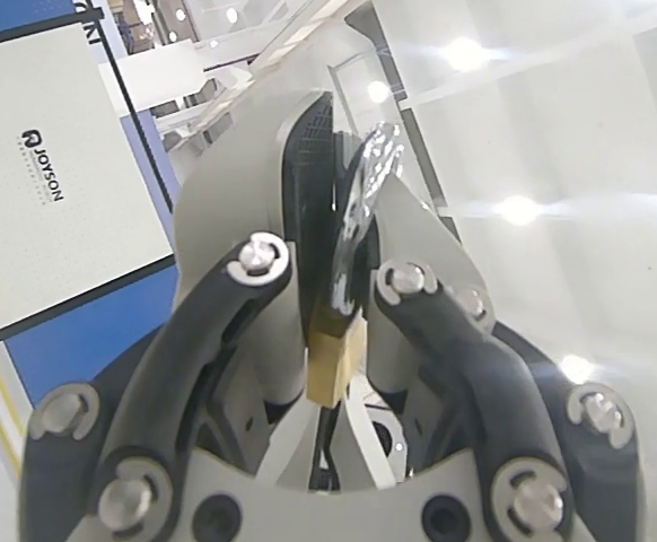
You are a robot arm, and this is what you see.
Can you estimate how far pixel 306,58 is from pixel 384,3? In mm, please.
2268 mm

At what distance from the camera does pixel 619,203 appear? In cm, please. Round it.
649 cm

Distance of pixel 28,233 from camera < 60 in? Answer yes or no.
no

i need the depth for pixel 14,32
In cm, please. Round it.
258 cm

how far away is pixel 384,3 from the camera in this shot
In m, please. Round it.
7.93 m

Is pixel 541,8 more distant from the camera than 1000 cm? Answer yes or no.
no

